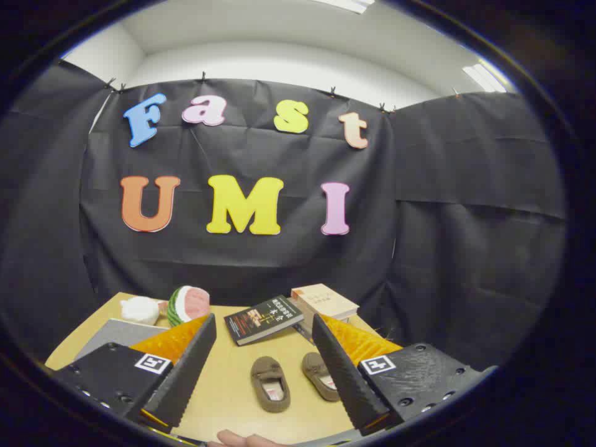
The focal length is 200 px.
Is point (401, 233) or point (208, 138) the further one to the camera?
point (401, 233)

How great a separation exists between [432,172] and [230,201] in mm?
1155

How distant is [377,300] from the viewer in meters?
1.169

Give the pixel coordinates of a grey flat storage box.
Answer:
(117,334)

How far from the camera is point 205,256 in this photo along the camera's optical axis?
86.0 centimetres

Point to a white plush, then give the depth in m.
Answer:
[140,310], 0.459 m

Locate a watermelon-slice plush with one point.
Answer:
(189, 303)

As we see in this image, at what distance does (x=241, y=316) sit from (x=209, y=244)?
1.383 ft

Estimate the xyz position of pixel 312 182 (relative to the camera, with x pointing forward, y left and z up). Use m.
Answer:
(1.021, -0.079, 0.241)

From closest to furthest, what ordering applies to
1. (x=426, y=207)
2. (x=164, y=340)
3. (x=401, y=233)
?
(x=164, y=340) → (x=426, y=207) → (x=401, y=233)

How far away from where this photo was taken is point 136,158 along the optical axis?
733 mm

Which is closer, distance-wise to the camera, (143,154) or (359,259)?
(143,154)

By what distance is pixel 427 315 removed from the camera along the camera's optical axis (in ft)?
2.855

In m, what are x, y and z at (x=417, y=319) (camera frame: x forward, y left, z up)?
(0.922, -0.764, -0.657)

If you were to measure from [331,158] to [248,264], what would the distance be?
78.4 cm

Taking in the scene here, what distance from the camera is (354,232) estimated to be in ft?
3.584

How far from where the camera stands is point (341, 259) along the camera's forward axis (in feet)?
3.512

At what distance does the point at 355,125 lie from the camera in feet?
3.646

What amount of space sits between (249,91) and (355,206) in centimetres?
99.1

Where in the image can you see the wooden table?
(236, 379)

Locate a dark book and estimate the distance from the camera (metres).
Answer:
(263, 319), 0.603 metres

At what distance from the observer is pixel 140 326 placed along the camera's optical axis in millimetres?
291
